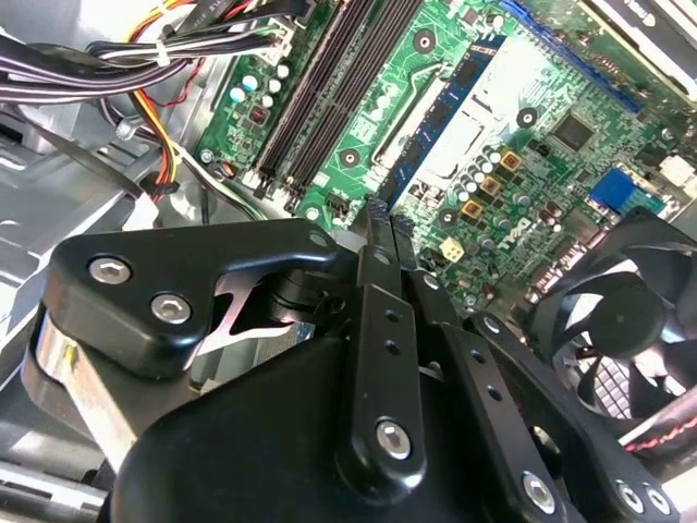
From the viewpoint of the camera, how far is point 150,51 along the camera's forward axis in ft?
0.544

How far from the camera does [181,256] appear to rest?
0.085 m

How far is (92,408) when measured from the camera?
71 millimetres

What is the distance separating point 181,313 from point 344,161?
0.201m

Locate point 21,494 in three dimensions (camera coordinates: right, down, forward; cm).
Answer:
(-13.1, 9.5, 17.2)

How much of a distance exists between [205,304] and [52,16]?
0.812 ft

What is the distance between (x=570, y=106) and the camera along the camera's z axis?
0.806ft

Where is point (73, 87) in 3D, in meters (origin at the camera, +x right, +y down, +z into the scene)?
(-0.106, -0.067, 0.166)

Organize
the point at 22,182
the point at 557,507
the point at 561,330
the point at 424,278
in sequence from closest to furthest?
the point at 557,507 → the point at 424,278 → the point at 22,182 → the point at 561,330

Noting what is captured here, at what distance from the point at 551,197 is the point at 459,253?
0.222ft

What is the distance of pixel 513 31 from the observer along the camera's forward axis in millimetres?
225

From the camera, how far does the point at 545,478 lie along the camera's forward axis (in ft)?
0.221

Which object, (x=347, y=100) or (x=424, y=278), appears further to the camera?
(x=347, y=100)

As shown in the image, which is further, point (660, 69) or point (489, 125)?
point (489, 125)

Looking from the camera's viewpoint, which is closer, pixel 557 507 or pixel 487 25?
pixel 557 507

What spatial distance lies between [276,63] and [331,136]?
5.2cm

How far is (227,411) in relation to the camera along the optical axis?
63 millimetres

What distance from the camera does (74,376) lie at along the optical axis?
7.4cm

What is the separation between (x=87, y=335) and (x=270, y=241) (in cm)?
4.5

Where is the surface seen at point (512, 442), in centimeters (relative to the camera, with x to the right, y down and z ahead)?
(2.8, 3.1, 7.1)

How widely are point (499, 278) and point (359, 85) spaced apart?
16.4cm

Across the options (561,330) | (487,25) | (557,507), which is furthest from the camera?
(561,330)

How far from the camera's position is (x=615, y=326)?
20.4 centimetres
